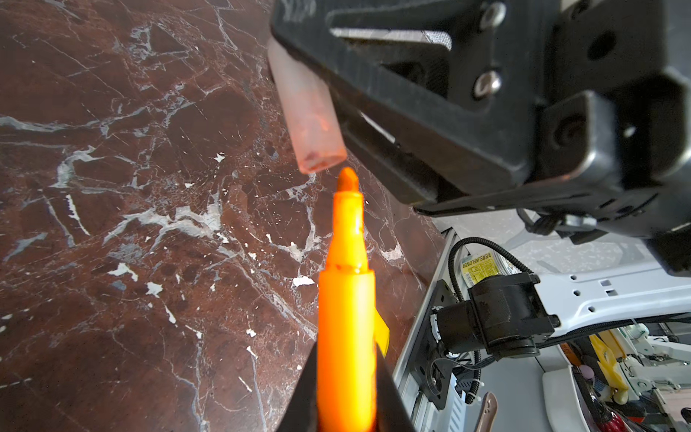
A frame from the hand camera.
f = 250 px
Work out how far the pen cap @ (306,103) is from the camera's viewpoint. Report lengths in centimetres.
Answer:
7.4 centimetres
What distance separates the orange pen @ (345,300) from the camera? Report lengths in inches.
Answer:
2.3 inches
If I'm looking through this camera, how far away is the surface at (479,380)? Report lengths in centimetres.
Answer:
40.1 centimetres
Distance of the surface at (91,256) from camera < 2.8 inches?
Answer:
nope
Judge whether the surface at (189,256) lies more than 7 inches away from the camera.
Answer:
yep
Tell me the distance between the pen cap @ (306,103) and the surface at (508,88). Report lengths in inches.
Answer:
2.3 inches
